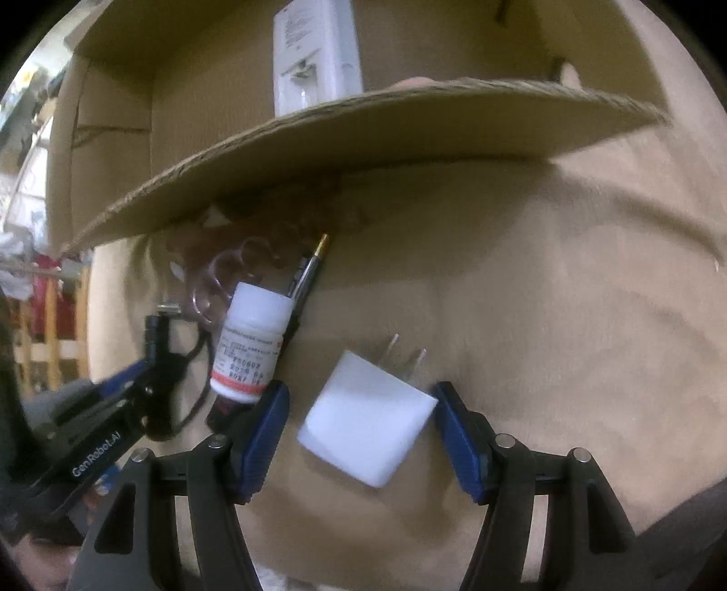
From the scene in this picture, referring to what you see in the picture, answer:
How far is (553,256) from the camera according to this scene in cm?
9.5

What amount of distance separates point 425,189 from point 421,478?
128 mm

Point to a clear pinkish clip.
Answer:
(226, 272)

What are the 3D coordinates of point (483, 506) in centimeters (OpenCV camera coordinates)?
(5.7, 8.9, 9.9)

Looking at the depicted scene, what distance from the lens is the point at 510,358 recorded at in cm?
10.0

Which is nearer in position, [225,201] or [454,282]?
[454,282]

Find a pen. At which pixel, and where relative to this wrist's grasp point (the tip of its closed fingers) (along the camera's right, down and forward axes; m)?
[309, 268], offset (-0.024, -0.057, -0.006)

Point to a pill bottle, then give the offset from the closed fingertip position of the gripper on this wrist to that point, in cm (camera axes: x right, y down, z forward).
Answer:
(250, 345), offset (-4.5, -2.4, -2.4)

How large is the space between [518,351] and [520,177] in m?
0.076

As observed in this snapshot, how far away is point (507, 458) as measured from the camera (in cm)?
6.3

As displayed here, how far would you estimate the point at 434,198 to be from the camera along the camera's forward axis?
11.1 cm

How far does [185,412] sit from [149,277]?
0.103 metres

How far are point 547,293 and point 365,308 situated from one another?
7.8cm

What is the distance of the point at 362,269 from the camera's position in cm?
11.9

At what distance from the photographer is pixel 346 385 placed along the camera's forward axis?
9.8 centimetres

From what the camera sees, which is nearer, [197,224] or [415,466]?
[415,466]

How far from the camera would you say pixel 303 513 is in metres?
0.124

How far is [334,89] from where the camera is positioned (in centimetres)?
10.0

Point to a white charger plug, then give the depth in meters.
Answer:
(368,423), 0.093 meters

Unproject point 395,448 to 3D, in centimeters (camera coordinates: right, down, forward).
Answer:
(1.2, 4.7, 9.1)
